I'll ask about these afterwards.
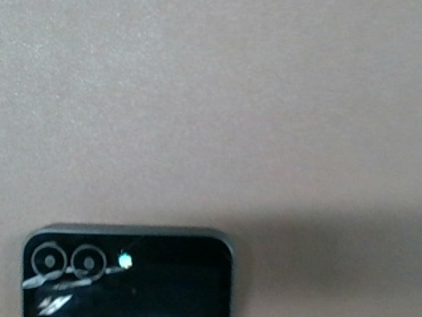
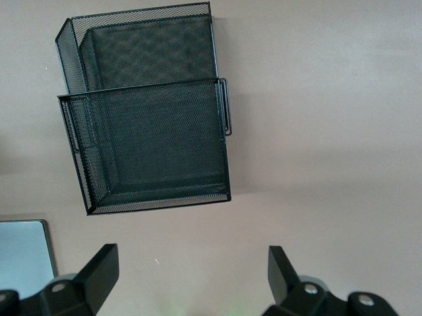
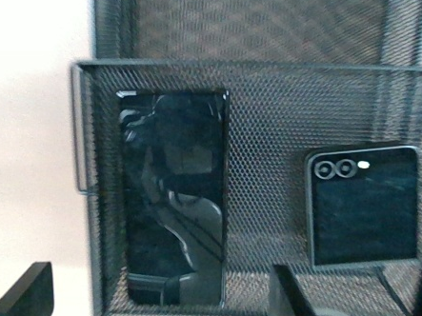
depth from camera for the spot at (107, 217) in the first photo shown 0.183 m
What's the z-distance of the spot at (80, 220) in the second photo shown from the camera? 0.594 m
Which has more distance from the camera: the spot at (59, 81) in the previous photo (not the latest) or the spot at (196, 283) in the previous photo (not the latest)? the spot at (196, 283) in the previous photo (not the latest)
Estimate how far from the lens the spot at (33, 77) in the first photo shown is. 0.183 m
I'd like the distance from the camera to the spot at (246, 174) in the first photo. 0.184 m
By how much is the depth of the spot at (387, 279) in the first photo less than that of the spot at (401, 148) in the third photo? 0.060 m
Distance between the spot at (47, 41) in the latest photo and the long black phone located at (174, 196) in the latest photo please 0.218 m
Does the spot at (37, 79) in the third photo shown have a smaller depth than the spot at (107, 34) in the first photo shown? no
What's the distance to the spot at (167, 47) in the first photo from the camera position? 0.184 m
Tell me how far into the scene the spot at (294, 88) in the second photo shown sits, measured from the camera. 0.526 m
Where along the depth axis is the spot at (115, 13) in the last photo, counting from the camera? 0.262 m
